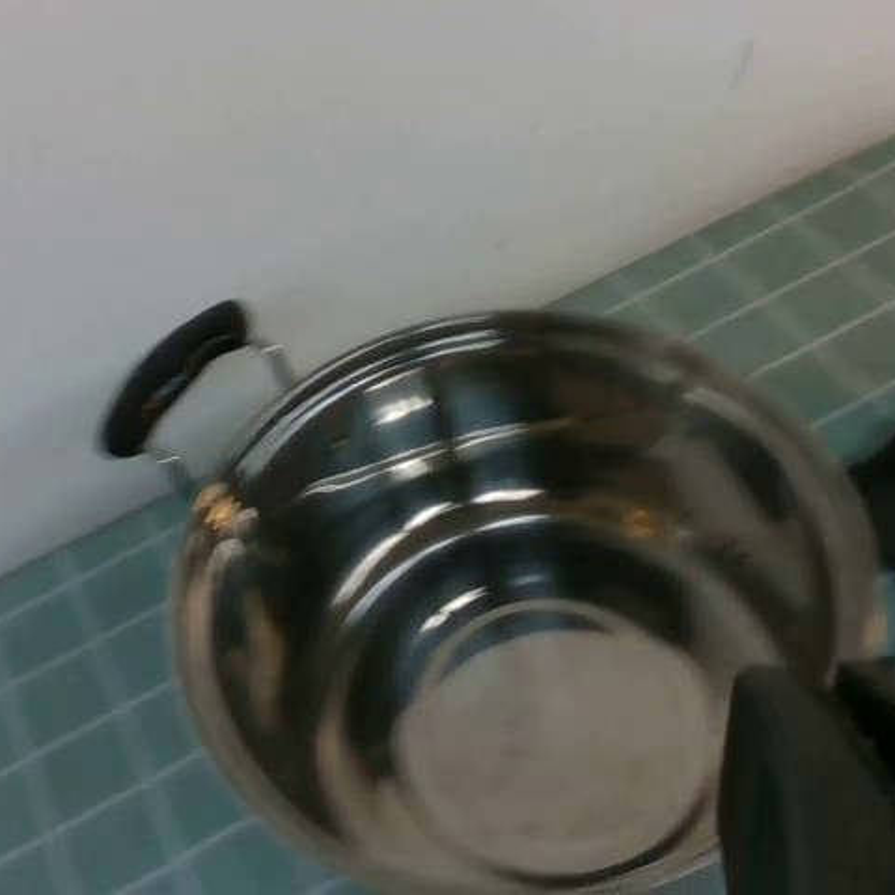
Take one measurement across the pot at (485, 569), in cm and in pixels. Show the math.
Real size ~ 23.9 cm
Edges: (173, 593), (870, 614)
Size in the image = sqrt((870 - 173)**2 + (614 - 593)**2) = 697 px
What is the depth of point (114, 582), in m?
0.603
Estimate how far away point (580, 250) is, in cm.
62.0
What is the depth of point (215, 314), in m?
0.460
